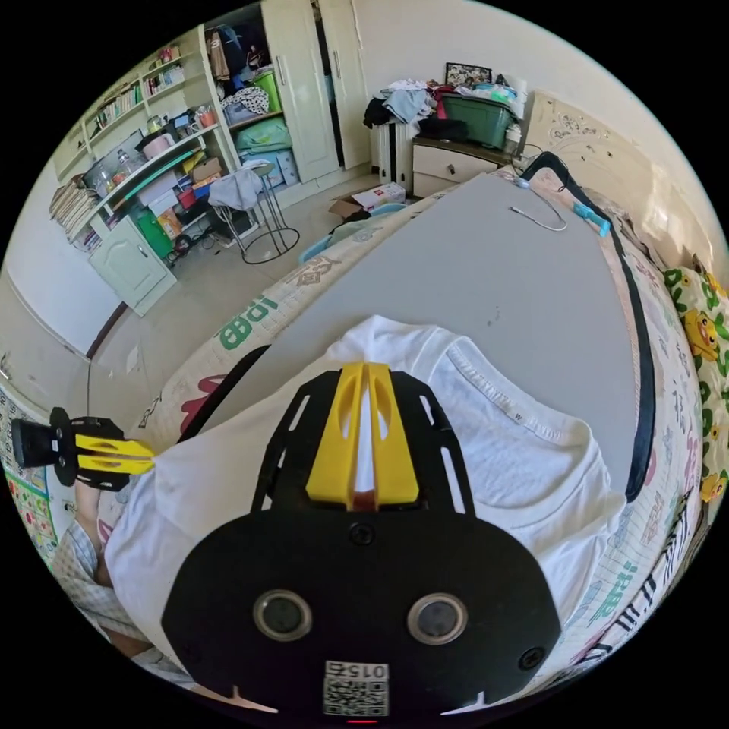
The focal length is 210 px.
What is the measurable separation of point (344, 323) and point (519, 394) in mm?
186

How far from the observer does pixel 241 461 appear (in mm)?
162

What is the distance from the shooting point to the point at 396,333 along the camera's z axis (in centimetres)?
20.3

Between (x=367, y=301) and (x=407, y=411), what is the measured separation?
0.172 metres

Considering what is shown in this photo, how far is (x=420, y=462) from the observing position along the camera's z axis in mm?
67

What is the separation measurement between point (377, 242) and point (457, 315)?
0.183 m

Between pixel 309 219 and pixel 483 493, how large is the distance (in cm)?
173.3

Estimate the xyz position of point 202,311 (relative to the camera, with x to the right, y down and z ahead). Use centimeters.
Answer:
(-94.6, -33.7, 101.1)

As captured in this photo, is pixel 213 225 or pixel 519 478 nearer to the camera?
pixel 519 478

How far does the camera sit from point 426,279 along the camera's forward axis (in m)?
0.244

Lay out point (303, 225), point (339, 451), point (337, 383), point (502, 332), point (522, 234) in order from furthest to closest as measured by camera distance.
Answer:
1. point (303, 225)
2. point (522, 234)
3. point (502, 332)
4. point (337, 383)
5. point (339, 451)

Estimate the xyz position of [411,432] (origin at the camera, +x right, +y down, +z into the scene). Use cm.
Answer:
(1.8, 2.4, 7.8)

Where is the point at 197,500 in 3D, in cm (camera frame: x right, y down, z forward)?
(-16.2, 12.6, 14.5)

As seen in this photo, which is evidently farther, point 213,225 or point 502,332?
point 213,225

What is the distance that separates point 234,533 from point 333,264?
317 millimetres

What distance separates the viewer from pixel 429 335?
0.193m

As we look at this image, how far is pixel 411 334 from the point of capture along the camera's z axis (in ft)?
0.649

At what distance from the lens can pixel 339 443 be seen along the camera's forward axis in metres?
0.074

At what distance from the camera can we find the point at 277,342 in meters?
0.217

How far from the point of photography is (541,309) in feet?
0.707

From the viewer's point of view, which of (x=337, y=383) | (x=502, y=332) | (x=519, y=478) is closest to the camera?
(x=337, y=383)

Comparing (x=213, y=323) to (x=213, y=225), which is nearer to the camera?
(x=213, y=323)

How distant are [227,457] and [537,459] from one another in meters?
0.278
